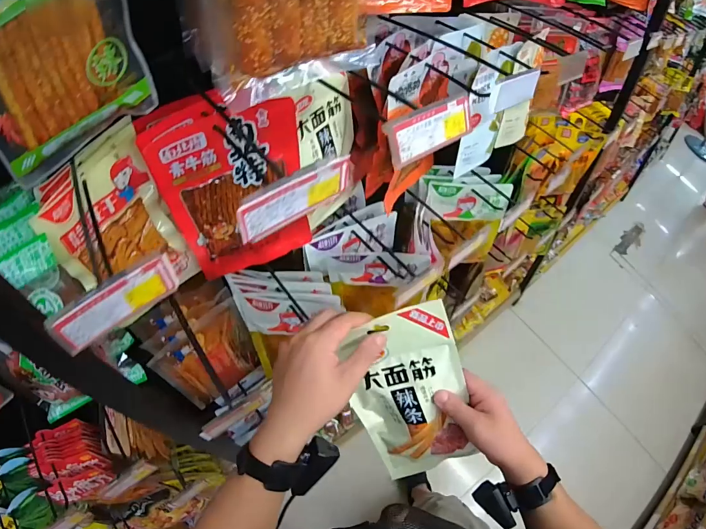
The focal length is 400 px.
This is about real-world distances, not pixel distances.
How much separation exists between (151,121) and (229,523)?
453 millimetres

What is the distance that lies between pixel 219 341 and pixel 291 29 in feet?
1.766

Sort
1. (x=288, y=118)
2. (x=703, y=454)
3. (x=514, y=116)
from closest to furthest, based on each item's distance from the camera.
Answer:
(x=288, y=118) → (x=514, y=116) → (x=703, y=454)

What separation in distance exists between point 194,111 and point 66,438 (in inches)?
21.38

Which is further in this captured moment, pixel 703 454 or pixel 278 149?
pixel 703 454

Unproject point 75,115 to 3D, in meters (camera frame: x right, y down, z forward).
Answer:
(-0.243, -0.130, 0.266)

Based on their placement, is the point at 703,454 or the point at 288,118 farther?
the point at 703,454

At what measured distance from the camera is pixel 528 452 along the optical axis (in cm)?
38.0

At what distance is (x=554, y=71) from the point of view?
2.393ft

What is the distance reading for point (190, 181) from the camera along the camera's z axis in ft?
1.442

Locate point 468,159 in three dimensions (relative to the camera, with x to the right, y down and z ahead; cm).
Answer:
(19.7, -18.3, 65.1)

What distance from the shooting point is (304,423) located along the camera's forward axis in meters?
0.339

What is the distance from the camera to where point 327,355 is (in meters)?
0.355

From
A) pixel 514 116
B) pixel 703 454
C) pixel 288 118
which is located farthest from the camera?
pixel 703 454

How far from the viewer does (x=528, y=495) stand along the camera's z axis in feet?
1.224

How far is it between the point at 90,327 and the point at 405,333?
29.9 cm

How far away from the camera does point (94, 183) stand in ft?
1.243

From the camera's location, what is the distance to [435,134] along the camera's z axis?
1.103 ft

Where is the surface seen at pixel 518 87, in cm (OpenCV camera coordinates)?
(18.0, -19.9, 38.3)

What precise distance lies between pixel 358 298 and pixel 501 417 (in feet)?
1.380

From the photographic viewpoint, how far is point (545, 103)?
0.805 m

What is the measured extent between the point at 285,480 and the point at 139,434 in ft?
1.310
